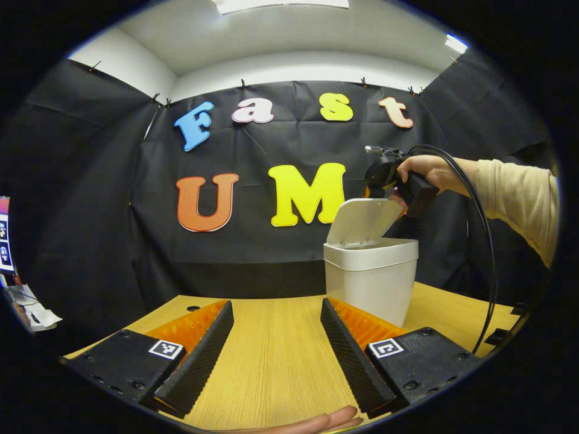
Relative to the camera, the surface at (275, 360) sits at a depth of 30 cm.
The surface at (129, 299) lies at roughly 54 cm from the camera.
The depth of the surface at (337, 174) is 79 cm.
The z-distance from the camera to the surface at (412, 131) is 82 cm.
Between the surface at (125, 198) and the surface at (295, 343), the greater distance from the camera belongs to the surface at (125, 198).
The estimated distance from the surface at (412, 131) to the surface at (275, 360) is 126 cm.
Along the camera's viewing axis, the surface at (130, 173) is 67 cm out.
The real-world distance between the surface at (337, 174) and the surface at (129, 299) is approximately 112 cm.
